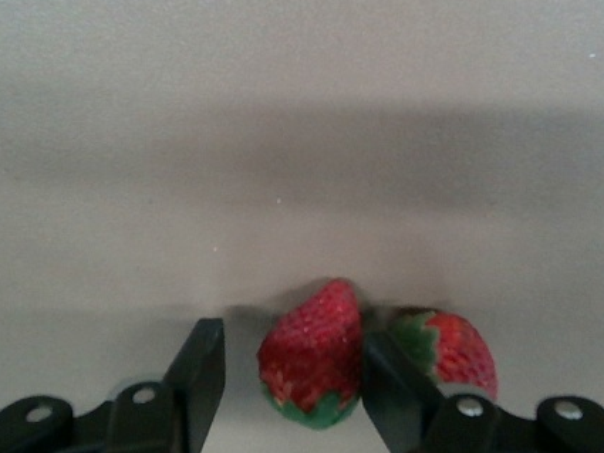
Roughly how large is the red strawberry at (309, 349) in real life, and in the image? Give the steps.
Physical size ≈ 3.3 cm
Endpoints: (309, 300), (309, 426)
Apparent size = 426 - 300 = 126 px
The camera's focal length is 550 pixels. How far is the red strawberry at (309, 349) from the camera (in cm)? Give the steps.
Distance from the camera = focal length × physical size / apparent size = 550 × 3.3 / 126 = 14.4 cm
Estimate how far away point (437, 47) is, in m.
0.154
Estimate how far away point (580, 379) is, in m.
0.181
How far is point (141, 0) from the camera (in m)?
0.146
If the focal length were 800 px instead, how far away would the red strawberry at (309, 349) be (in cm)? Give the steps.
Distance from the camera = focal length × physical size / apparent size = 800 × 3.3 / 126 = 21.0 cm
